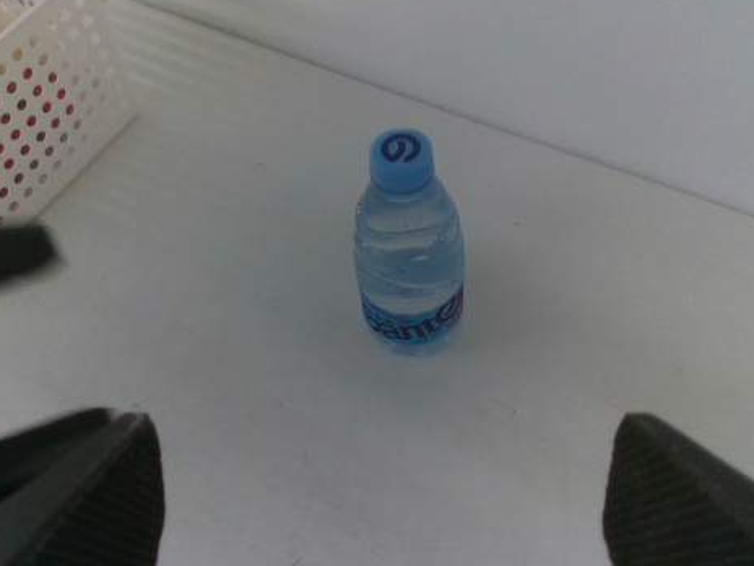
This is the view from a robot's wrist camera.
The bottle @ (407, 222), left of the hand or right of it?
Easy: right.
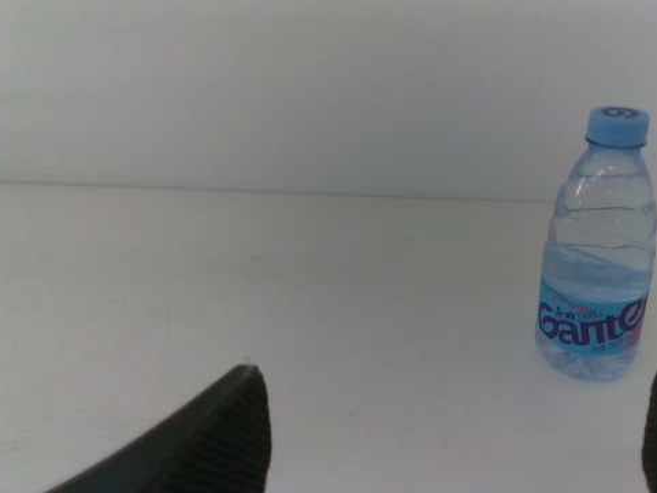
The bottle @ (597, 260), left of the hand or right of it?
Easy: right.
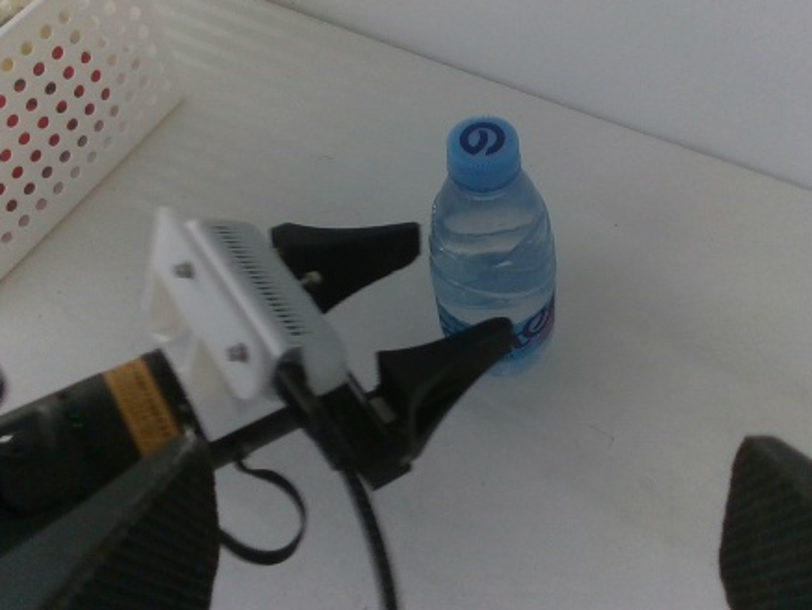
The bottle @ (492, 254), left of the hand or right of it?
Easy: right.
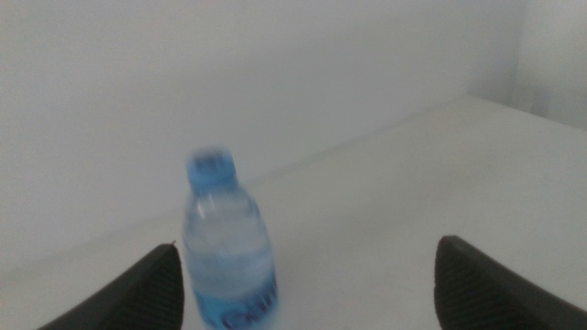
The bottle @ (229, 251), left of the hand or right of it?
Easy: left.
